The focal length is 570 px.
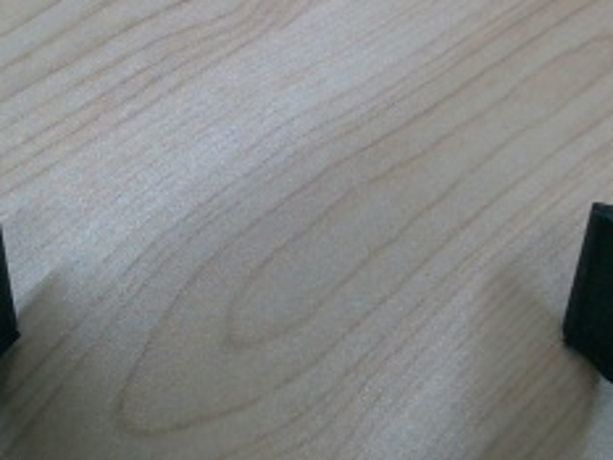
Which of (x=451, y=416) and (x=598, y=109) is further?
(x=598, y=109)

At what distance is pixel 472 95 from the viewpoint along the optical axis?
120 millimetres

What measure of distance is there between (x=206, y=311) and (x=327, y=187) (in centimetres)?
3.2

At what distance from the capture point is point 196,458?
0.286 ft

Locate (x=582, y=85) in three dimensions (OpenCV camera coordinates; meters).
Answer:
(0.056, -0.030, 0.123)

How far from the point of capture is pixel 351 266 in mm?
102

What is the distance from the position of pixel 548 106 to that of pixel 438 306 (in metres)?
0.05

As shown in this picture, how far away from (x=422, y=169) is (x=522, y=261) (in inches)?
0.96

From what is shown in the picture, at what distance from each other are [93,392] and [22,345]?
1.5 centimetres

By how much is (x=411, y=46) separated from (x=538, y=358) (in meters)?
0.07

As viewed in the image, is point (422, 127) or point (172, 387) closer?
point (172, 387)

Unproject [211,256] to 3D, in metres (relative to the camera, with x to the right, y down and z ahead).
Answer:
(-0.017, 0.005, 0.100)

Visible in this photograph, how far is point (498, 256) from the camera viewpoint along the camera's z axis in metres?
0.11

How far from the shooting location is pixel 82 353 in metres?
0.09

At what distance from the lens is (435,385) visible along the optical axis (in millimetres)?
96

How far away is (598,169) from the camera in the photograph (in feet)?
0.38

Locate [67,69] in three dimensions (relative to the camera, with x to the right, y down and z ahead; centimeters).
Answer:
(-4.9, -3.3, 11.3)

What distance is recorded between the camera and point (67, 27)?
4.59 inches

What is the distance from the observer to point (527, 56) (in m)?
0.12

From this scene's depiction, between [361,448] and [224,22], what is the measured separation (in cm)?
8.8
